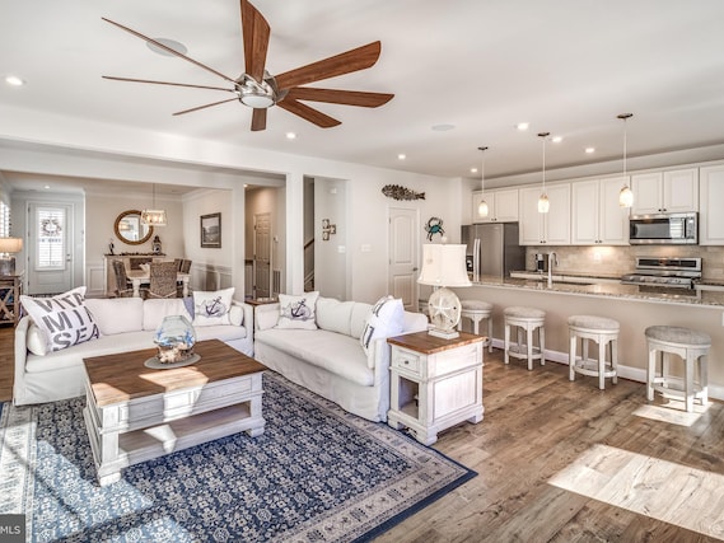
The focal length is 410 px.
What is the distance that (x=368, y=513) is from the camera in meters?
2.09

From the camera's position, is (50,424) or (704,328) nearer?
(50,424)

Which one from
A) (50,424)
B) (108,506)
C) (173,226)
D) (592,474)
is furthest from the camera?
(173,226)

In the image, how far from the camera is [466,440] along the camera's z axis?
2.90 meters

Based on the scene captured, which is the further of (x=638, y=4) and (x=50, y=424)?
(x=50, y=424)

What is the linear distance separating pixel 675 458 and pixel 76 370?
454cm

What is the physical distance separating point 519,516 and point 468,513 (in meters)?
0.25

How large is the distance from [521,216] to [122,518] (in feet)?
22.6

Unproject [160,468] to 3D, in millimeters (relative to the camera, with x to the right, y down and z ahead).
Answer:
(-1225, 1200, 2430)

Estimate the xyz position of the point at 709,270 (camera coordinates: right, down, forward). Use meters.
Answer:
(4.58, -0.02, 5.59)

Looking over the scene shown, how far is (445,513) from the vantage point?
83.2 inches

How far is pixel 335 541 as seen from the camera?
73.9 inches

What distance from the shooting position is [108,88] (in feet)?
10.8

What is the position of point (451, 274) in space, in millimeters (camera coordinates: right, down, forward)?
(663, 19, 3084)

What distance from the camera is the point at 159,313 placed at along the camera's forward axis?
14.3 ft

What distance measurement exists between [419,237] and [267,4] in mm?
5504

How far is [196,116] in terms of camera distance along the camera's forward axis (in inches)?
158

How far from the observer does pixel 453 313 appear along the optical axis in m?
3.24

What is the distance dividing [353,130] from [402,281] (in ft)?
10.7

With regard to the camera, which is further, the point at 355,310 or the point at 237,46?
the point at 355,310

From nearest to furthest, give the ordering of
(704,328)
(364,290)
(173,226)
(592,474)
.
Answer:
(592,474) < (704,328) < (364,290) < (173,226)

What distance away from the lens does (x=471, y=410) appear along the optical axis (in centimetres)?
315

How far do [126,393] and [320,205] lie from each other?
519 cm
